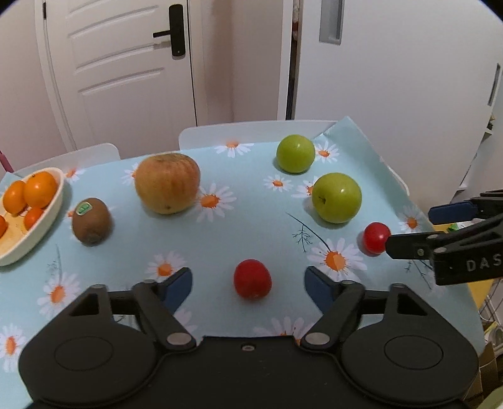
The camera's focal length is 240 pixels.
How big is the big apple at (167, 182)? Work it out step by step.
Real span ≈ 6.6 cm
Edge pixels: (161, 153), (175, 213)
Span in the image = √((175 − 161)² + (213 − 153)²) = 62 px
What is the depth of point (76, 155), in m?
0.32
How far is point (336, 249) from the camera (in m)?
0.23
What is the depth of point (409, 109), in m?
0.44
